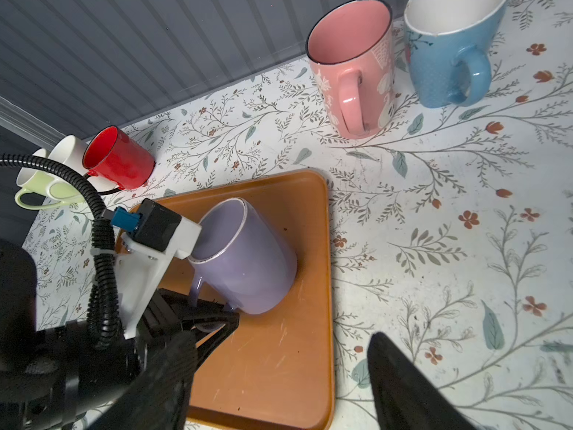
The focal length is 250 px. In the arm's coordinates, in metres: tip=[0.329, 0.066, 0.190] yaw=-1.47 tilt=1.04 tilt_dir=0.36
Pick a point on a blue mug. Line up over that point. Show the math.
Blue mug: at (452, 19)
Where the gripper would land: (352, 349)
Offset right in the image: about 0.161 m
Offset up in the image: about 0.293 m
Image right, in the arm's axes = (cos(yaw), sin(yaw)) = (cos(-1.47), sin(-1.47)) = (0.101, -0.995)
Image up, in the arm's axes = (-sin(yaw), cos(yaw)) = (0.995, 0.101)
Move = offset right * image right + offset up * image up = 0.161 * (0.101, -0.995) + 0.293 * (0.995, 0.101) = (0.308, -0.131) m
Goal = tip + move = (0.329, 0.066) + (0.308, -0.131) = (0.637, -0.065) m
Distance to move = sqrt(0.308^2 + (-0.131)^2) = 0.335 m
Lined up already (within 0.02 m)? 0.335 >= 0.02, so no
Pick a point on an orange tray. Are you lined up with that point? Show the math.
Orange tray: at (264, 381)
Where the gripper would land: (352, 349)
Offset right in the image: about -0.094 m
Offset up in the image: about -0.026 m
Image right, in the arm's axes = (cos(yaw), sin(yaw)) = (cos(-1.47), sin(-1.47)) = (0.101, -0.995)
Image up, in the arm's axes = (-sin(yaw), cos(yaw)) = (0.995, 0.101)
Move = offset right * image right + offset up * image up = -0.094 * (0.101, -0.995) + (-0.026) * (0.995, 0.101) = (-0.035, 0.091) m
Goal = tip + move = (0.329, 0.066) + (-0.035, 0.091) = (0.294, 0.157) m
Distance to move = sqrt((-0.035)^2 + 0.091^2) = 0.097 m
Lined up (within 0.02 m)? 0.097 >= 0.02, so no
